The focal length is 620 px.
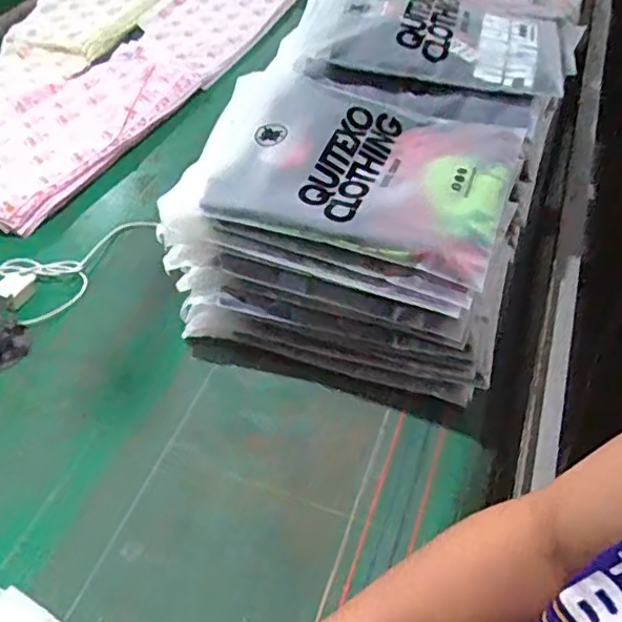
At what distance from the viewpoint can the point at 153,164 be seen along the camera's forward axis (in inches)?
40.53

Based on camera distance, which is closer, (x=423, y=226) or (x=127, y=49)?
(x=423, y=226)

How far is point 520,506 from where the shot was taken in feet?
1.376

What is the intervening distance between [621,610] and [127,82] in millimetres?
1169

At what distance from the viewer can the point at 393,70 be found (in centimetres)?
74.2

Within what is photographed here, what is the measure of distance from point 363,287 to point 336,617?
0.294 meters

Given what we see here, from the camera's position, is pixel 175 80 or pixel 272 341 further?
pixel 175 80

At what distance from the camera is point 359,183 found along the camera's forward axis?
2.113ft

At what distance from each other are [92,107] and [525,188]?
0.770m

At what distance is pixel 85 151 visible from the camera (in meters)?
1.019

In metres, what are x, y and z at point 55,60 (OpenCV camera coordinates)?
(-0.538, -0.527, 1.307)

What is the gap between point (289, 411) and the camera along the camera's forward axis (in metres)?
0.710

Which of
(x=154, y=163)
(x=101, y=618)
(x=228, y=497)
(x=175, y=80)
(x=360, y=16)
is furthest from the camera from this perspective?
(x=175, y=80)

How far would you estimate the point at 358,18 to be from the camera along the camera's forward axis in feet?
2.604

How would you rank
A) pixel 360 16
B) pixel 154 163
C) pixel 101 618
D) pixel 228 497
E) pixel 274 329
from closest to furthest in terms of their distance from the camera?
pixel 101 618
pixel 228 497
pixel 274 329
pixel 360 16
pixel 154 163

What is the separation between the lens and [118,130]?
1.075 meters

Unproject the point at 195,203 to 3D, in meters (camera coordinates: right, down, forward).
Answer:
(-0.120, -0.112, 0.648)

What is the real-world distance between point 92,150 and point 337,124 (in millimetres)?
505

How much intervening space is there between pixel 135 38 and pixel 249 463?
1075mm

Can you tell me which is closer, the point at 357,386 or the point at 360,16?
the point at 357,386

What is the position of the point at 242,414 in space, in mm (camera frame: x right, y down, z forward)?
(-78, 117, 703)

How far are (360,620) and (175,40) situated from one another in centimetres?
128.8

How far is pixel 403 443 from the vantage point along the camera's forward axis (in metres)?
0.674
